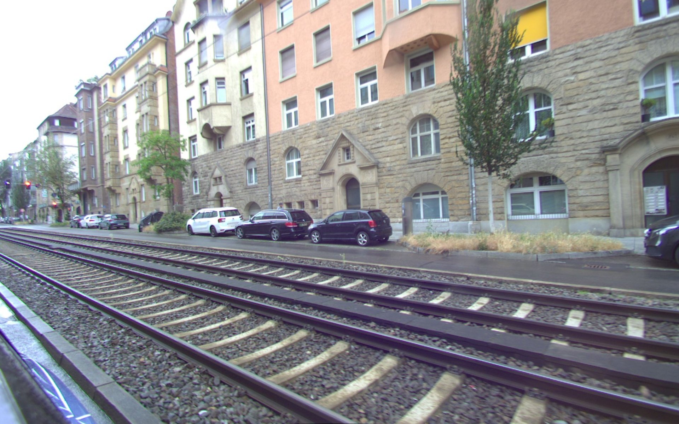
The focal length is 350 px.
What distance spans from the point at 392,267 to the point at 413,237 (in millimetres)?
5905

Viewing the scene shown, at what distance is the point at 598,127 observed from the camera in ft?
40.9

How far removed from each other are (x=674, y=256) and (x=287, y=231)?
13.0m

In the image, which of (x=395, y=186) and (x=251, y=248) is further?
(x=395, y=186)

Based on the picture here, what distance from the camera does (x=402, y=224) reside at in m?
17.7

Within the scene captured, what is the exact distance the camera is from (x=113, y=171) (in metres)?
42.9

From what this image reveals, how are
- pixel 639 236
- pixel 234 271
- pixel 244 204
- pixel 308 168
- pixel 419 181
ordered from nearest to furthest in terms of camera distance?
pixel 234 271 < pixel 639 236 < pixel 419 181 < pixel 308 168 < pixel 244 204

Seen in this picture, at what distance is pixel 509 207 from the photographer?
14843 millimetres

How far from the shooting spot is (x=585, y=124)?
12695 mm

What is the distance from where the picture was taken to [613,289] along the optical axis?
1215 cm

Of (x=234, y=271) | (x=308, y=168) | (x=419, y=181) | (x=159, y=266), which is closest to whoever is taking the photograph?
(x=234, y=271)

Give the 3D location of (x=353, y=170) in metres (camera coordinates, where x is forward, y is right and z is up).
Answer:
(19.50, 1.06, 2.14)

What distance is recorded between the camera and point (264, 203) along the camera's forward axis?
81.6 ft

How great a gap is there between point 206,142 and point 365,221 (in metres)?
21.1

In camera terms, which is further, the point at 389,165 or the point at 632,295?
the point at 389,165

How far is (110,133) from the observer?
43.0 meters

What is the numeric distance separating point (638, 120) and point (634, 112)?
325 millimetres

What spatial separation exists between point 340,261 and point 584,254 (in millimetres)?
6587

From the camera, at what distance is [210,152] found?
29.5 metres

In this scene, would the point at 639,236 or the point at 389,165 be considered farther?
the point at 389,165

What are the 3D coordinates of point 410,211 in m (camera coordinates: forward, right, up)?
(14.81, 3.20, -0.04)

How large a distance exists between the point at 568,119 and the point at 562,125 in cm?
27

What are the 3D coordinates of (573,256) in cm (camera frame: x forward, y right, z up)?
(956, 647, -120)
